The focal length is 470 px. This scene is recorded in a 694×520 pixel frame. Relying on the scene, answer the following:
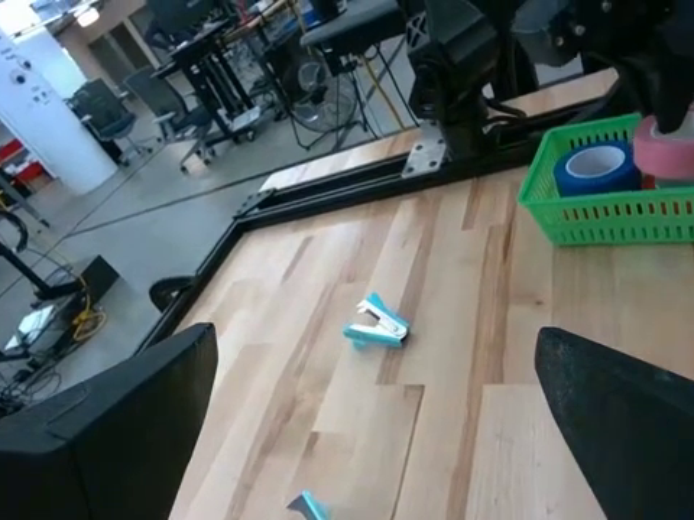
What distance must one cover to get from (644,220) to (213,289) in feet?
1.660

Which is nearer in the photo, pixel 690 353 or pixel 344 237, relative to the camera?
pixel 690 353

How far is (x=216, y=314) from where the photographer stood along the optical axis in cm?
58.5

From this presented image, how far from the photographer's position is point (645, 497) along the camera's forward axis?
0.075 meters

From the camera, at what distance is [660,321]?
1.028ft

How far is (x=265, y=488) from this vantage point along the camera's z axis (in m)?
0.348

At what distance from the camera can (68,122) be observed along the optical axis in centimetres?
434.2

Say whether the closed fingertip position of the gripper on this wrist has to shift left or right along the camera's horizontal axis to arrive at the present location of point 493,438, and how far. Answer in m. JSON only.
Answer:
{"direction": "right", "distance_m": 0.087}

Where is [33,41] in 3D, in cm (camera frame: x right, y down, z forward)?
(-294.7, -206.0, 430.2)

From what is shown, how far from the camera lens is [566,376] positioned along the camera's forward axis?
0.095m

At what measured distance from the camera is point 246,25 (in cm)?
371.9

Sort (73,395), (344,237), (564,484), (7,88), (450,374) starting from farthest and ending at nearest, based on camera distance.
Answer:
(7,88) > (344,237) > (450,374) > (564,484) > (73,395)

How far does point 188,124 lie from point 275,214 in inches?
149.26

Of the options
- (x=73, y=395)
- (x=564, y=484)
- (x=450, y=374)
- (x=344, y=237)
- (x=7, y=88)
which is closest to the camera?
(x=73, y=395)

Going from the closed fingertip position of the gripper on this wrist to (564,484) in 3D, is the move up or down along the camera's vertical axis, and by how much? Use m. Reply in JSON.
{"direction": "down", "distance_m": 0.106}

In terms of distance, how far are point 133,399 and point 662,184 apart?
1.282 ft

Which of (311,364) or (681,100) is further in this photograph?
(311,364)

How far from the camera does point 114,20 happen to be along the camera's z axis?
4.545m

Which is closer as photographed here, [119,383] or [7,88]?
[119,383]

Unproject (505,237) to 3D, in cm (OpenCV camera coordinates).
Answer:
(15.1, -2.1, 45.2)

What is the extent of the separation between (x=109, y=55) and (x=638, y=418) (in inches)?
220.42

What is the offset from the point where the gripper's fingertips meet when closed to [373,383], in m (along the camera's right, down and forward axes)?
(0.014, 0.081, 0.273)

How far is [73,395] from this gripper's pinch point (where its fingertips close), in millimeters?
63

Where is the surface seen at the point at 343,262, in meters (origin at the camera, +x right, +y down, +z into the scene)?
(-0.005, 0.003, 0.548)

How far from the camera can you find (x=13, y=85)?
4.017m

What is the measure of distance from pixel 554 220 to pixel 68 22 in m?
5.491

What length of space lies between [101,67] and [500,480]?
5485mm
